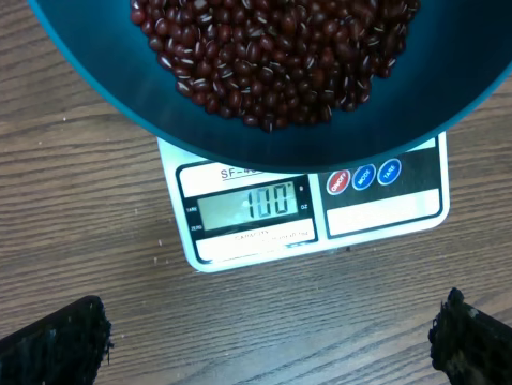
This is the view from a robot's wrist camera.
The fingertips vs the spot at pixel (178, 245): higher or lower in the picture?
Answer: lower
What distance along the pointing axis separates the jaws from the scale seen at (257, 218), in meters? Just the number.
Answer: 0.095
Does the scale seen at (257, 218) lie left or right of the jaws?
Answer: left
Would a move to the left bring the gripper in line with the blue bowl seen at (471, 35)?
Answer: no
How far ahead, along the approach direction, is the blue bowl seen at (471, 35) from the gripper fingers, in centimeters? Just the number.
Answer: 6.9
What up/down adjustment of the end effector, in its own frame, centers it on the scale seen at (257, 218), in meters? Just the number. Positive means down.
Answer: 0.024
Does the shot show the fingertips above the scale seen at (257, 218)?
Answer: no
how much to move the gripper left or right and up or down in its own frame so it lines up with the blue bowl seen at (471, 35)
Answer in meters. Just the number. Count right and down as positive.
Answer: (0.072, -0.068)
